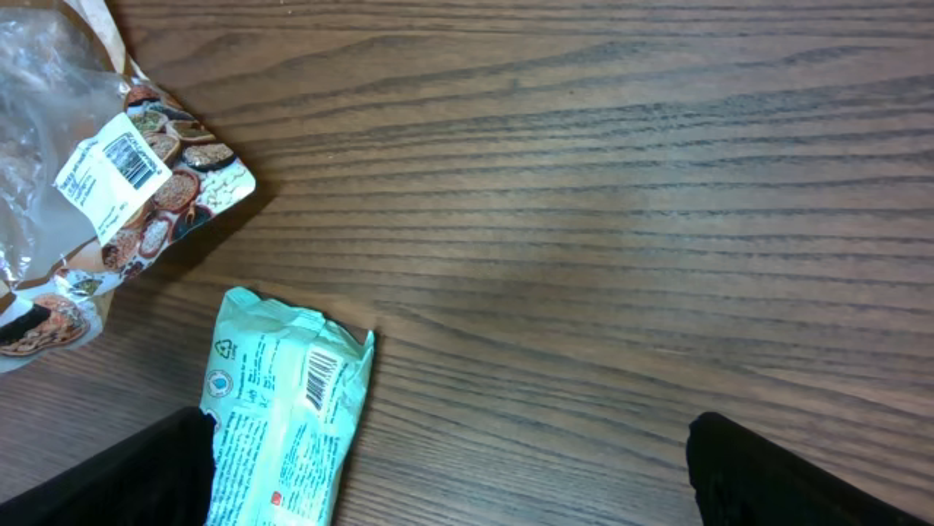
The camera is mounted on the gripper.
Figure out the distance from the fingertips to the pale green packet. I need it in inches. Round it. Number only.
5
